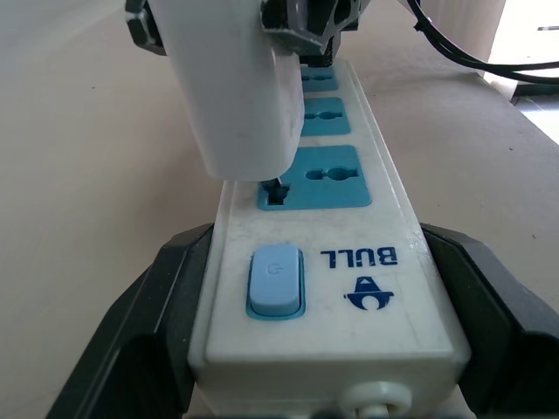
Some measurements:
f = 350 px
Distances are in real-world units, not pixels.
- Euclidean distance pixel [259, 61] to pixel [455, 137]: 14.2 centimeters
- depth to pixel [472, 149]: 16.3 centimeters
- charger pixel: [234, 83]
